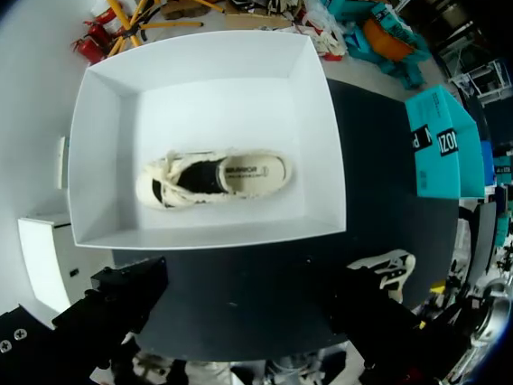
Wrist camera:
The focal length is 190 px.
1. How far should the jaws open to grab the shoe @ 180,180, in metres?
0.068 m
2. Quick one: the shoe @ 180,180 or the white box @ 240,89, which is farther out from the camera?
the white box
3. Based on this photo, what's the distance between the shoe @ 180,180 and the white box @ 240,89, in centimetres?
21.5 cm
